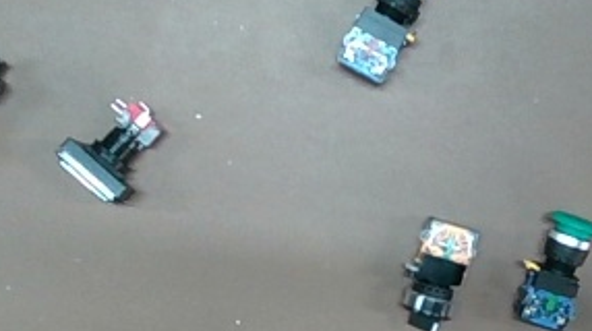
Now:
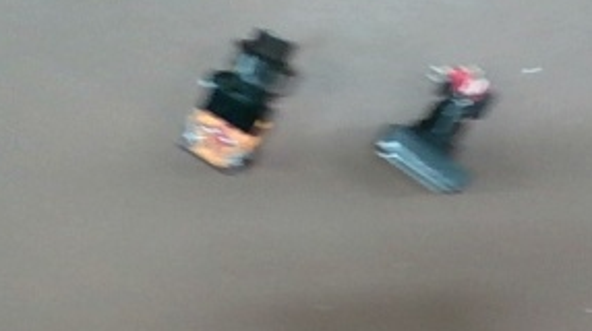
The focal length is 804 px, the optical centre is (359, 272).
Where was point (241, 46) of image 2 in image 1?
out of view
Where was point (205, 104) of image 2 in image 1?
out of view
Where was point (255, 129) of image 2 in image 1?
out of view
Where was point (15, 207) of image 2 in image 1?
out of view
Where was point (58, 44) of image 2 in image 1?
out of view
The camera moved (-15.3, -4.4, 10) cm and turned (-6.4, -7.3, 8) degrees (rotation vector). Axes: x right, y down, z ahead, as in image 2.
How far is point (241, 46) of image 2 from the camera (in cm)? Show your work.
Match in image 1: out of view, so can't triangulate
Depth ≈ 41.9 cm
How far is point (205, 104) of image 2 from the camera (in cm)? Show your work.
Match in image 1: out of view, so can't triangulate
Depth ≈ 42.5 cm
